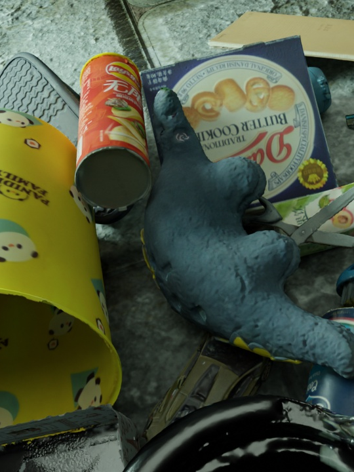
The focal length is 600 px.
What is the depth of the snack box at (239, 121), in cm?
65.9
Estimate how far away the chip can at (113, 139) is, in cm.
61.7
